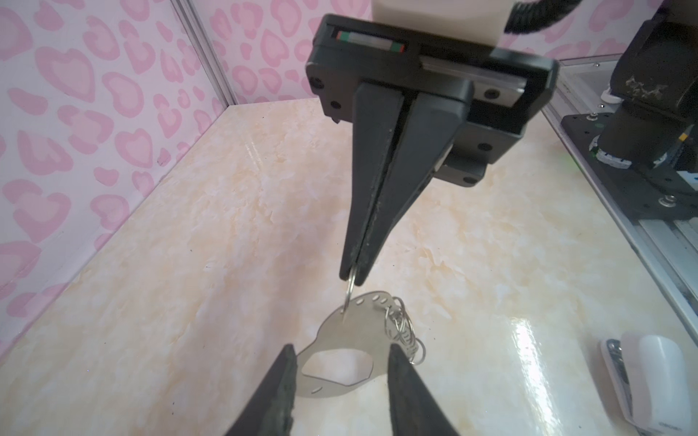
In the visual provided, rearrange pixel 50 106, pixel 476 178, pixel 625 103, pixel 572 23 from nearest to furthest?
pixel 476 178 → pixel 625 103 → pixel 50 106 → pixel 572 23

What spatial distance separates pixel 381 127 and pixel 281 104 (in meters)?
0.595

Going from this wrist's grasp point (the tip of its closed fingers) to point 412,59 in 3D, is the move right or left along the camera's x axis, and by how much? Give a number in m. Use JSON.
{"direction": "right", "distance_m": 0.031}

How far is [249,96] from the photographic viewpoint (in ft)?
2.318

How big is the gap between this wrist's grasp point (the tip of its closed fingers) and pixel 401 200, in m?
0.063

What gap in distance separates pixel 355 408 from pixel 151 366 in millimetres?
221

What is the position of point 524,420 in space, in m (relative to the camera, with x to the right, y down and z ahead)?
(0.143, 0.145, 0.187)

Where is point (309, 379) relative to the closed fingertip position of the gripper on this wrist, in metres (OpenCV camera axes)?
(-0.027, 0.090, 0.134)

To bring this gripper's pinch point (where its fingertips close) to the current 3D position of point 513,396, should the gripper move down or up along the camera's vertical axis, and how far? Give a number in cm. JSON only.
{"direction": "down", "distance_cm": 8.4}

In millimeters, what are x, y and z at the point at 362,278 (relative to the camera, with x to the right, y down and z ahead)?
(10, 25, 107)

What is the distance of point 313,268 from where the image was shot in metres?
0.304

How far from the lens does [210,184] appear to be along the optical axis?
45.5 cm

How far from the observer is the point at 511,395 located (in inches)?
7.78

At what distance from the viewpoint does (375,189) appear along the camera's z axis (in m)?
0.103

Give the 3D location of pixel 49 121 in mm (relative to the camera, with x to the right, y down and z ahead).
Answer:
(-427, -134, 359)

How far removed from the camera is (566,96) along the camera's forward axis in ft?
1.444

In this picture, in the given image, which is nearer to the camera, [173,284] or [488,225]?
[488,225]

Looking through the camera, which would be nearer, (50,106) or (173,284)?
(173,284)

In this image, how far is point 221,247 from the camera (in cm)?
35.1

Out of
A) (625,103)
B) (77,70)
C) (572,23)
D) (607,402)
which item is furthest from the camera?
(572,23)

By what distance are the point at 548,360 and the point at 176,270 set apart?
1.398 ft

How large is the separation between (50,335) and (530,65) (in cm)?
52.3

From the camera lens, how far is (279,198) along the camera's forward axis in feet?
1.303

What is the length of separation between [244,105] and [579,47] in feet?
2.518

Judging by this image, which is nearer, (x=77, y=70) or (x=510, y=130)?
(x=510, y=130)

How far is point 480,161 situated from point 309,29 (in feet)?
1.957

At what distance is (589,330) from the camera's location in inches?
8.51
